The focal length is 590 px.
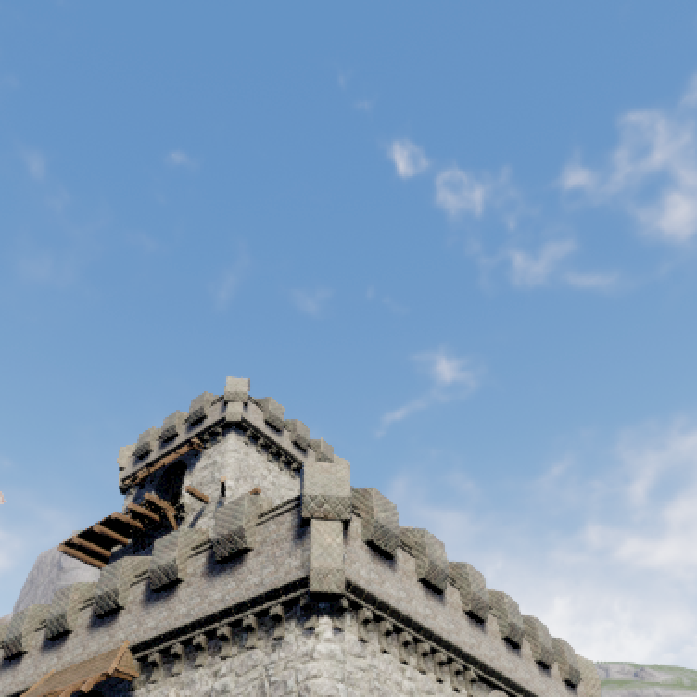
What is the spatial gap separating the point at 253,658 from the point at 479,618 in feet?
30.2

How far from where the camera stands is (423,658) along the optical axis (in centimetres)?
1653

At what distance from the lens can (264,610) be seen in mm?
15005

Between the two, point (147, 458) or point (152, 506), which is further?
point (147, 458)

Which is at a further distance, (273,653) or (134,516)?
(134,516)

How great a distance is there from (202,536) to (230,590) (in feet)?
11.9

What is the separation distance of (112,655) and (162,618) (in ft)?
6.99

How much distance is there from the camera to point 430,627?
56.8ft

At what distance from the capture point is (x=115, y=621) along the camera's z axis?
18.6m

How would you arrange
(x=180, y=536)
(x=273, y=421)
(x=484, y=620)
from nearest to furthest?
1. (x=180, y=536)
2. (x=484, y=620)
3. (x=273, y=421)

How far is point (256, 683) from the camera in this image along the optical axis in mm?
13928

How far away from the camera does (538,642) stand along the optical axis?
23242mm

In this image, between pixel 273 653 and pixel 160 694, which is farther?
pixel 160 694

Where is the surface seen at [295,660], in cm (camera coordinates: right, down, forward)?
(-132, 797, 1366)

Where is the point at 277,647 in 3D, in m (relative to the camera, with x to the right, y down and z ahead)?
(-1.85, 7.97, 14.27)

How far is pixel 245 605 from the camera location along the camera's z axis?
1543 cm

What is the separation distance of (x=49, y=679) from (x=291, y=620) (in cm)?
1071

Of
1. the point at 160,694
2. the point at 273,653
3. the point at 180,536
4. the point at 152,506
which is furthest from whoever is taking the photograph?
the point at 152,506

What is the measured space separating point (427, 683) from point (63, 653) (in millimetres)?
12983

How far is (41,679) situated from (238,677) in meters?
9.44

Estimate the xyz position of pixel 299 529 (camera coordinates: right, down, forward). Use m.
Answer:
(-1.39, 5.33, 16.02)

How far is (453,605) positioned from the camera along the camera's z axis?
19.4 meters

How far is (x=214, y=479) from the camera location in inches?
1230
